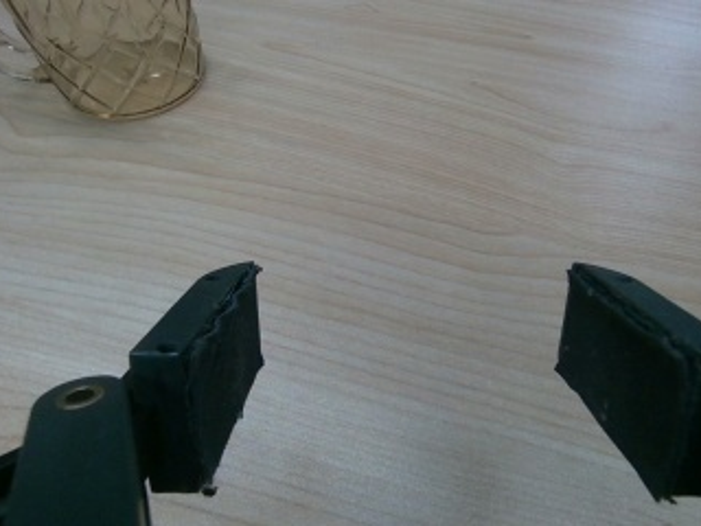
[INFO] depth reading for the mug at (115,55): 8.1 inches
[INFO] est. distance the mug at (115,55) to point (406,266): 6.0 inches
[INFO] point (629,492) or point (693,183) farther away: point (693,183)
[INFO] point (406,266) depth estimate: 6.9 inches
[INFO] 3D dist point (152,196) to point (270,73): 3.8 inches
